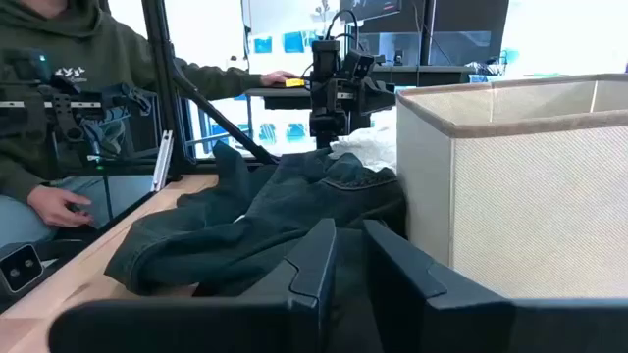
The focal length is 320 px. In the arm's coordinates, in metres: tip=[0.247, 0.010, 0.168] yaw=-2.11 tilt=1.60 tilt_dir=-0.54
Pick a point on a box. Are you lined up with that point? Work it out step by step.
Box: pixel (513, 145)
Going straight down, the gripper lands: below the picture
Gap right in the picture ≈ 0.125 m
Gap up in the picture ≈ 0.113 m
Picture right, in the arm's axes = (cos(yaw), sin(yaw)) = (cos(-2.11), sin(-2.11)) = (-0.513, -0.858)
Picture up, in the arm's axes = (-sin(yaw), cos(yaw)) = (0.858, -0.513)
Move = gap right · picture right + gap up · picture up = 0.125 · (-0.513, -0.858) + 0.113 · (0.858, -0.513) = (0.033, -0.165) m
New position = tip + move = (0.247, 0.010) + (0.033, -0.165) = (0.280, -0.155) m
Length of the move = √(0.033² + (-0.165)²) = 0.168 m
Lined up (within 0.02 m)? 0.168 ≥ 0.02, so no
